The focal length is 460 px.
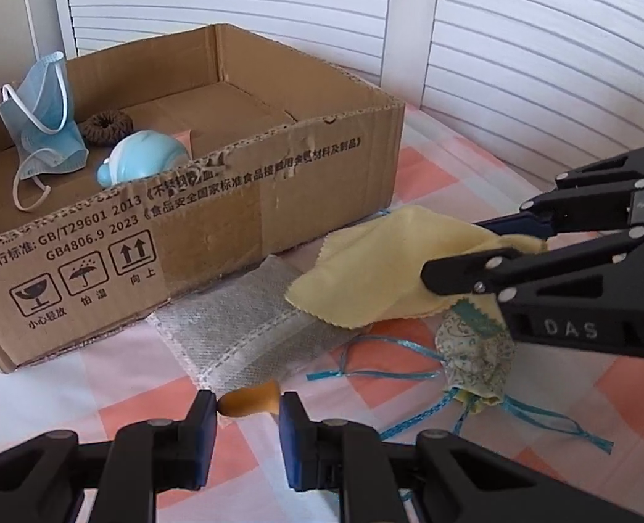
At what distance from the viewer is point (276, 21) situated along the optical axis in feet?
1.791

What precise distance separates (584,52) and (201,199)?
1.210 feet

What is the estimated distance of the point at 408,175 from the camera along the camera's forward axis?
331 millimetres

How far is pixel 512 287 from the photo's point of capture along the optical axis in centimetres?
15.1

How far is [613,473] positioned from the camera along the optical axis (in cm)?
17.0

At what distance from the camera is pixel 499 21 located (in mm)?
372

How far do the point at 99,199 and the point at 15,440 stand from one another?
11.7cm

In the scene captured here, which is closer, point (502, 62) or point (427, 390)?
point (427, 390)

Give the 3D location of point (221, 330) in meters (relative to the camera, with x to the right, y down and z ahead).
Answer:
(-0.045, 0.031, 0.201)

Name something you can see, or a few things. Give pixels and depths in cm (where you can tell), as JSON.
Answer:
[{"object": "small patterned sachet", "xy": [477, 360], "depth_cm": 19.5}, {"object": "blue face mask", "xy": [45, 126]}, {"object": "grey pouch", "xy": [248, 317], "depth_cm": 20.6}, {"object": "cardboard box", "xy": [193, 224], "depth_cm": 20.3}, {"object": "brown hair tie", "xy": [107, 126]}]

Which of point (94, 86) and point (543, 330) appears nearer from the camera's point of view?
point (543, 330)

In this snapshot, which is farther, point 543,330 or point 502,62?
point 502,62

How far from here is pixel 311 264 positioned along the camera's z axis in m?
0.257

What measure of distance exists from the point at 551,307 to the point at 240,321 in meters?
0.132

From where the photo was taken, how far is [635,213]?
14.4cm

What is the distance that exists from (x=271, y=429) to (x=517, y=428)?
113 millimetres

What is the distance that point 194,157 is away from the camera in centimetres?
30.3

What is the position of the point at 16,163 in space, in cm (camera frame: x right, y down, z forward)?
(-23.9, -8.4, 30.3)
